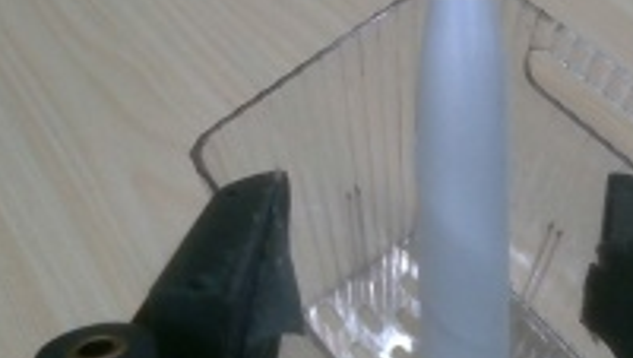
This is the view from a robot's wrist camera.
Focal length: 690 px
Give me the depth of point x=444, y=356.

Estimated at 0.17 meters.

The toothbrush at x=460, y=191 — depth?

Its depth is about 0.16 meters.

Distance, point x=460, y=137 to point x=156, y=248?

I'd say 0.15 meters.

